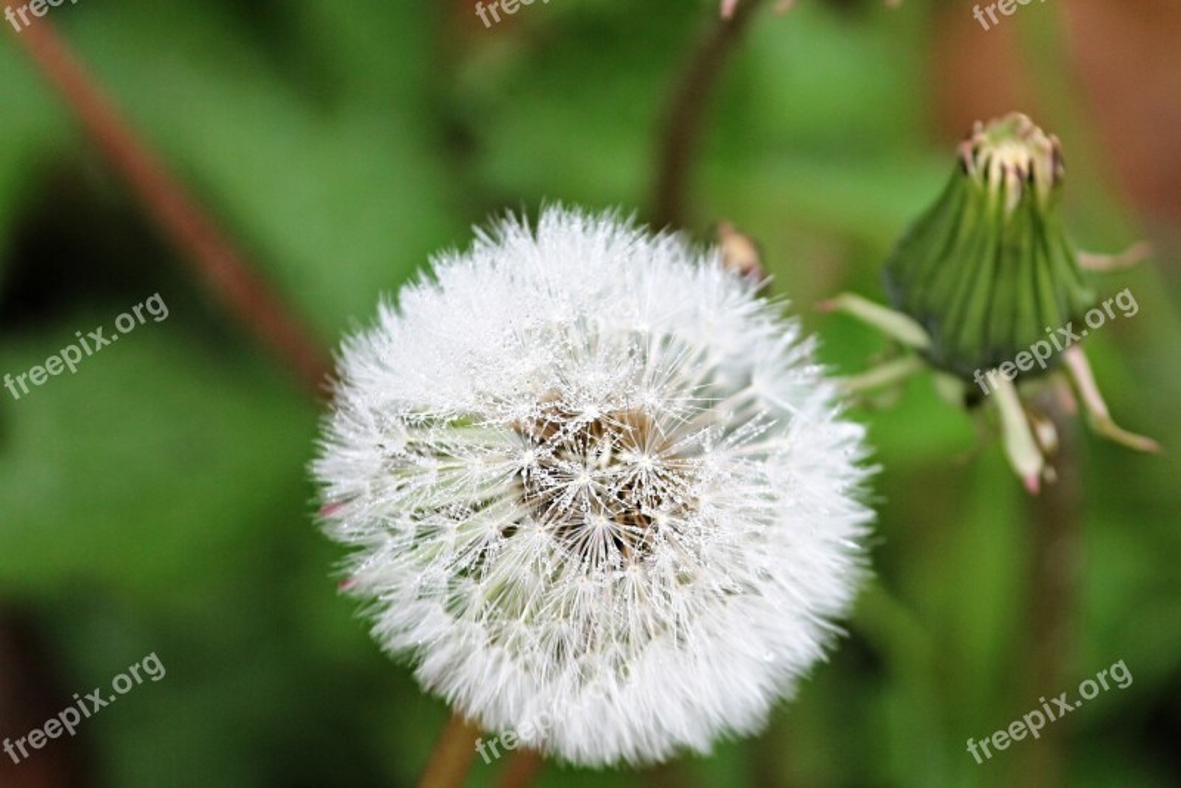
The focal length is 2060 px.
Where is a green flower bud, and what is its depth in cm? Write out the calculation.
Pixel: (991, 253)
Edge pixels: (961, 377), (1026, 117)
Span in the image = sqrt((1026 - 961)^2 + (377 - 117)^2) = 268 px
True span ≈ 2.2 cm
Distance from the camera = focal length * true span / span in the image = 2060 * 2.2 / 268 = 16.9 cm
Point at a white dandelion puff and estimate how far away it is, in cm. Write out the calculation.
Pixel: (594, 492)
Edge pixels: (408, 288), (789, 695)
Span in the image = sqrt((789 - 408)^2 + (695 - 288)^2) = 558 px
True span ≈ 4.2 cm
Distance from the camera = focal length * true span / span in the image = 2060 * 4.2 / 558 = 15.5 cm
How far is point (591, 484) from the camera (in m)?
0.155
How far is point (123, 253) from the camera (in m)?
0.233
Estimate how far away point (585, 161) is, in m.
0.240
